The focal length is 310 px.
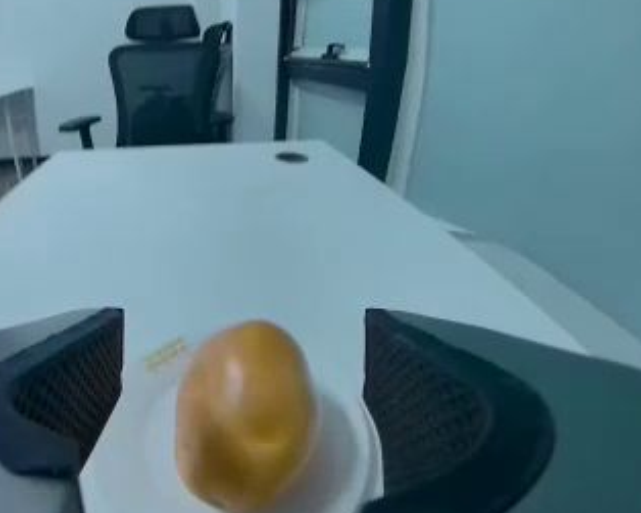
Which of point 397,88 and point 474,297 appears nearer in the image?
point 474,297

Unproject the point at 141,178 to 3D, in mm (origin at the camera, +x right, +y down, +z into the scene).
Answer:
(-297, -118, 447)

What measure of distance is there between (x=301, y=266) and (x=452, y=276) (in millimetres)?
170

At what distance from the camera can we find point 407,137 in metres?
1.010

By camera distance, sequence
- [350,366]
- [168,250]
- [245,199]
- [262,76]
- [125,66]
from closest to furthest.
[350,366] → [168,250] → [245,199] → [125,66] → [262,76]

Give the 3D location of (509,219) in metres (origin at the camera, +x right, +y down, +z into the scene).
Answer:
(0.486, -0.069, 0.776)

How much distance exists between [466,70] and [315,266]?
757mm

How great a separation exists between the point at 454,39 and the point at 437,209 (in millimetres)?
509

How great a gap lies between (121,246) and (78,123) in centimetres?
90.3

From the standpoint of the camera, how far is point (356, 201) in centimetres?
48.7

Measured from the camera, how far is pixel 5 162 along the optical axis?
1.845 metres

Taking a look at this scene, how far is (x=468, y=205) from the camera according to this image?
88.1 cm

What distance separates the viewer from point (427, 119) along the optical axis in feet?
3.021

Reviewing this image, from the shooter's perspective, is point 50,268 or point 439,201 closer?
point 50,268

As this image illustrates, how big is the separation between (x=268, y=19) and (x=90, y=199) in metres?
1.619

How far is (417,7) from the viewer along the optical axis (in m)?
0.767

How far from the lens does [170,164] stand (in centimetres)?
50.8

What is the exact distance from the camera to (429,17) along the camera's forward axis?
2.496 feet

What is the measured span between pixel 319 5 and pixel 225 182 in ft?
4.453

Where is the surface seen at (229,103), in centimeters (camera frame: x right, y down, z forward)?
(-55.5, -95.7, 172.1)

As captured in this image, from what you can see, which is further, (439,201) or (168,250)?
(439,201)

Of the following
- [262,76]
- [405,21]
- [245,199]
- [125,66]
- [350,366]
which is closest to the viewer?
[350,366]

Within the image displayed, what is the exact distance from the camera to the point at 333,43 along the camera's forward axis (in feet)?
3.883
